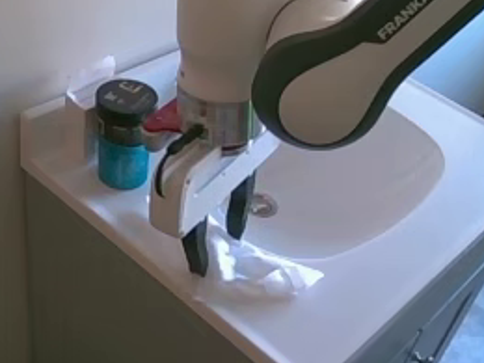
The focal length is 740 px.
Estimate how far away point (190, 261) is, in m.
0.788
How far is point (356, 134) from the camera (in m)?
0.566
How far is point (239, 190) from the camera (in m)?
0.810
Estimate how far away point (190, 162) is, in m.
0.668
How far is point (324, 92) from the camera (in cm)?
53.9
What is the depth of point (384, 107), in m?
0.557
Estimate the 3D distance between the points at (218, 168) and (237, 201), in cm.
11.0
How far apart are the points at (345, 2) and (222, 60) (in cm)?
11.1
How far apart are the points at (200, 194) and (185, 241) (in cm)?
8.2
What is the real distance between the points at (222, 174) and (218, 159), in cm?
2.3
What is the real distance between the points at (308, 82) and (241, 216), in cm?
30.9
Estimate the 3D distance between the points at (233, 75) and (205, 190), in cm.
12.0
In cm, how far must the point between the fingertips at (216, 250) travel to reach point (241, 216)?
4.7
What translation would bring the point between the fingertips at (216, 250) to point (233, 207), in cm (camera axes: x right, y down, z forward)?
1.9, -4.8, 0.1
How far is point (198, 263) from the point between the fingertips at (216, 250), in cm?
5.3
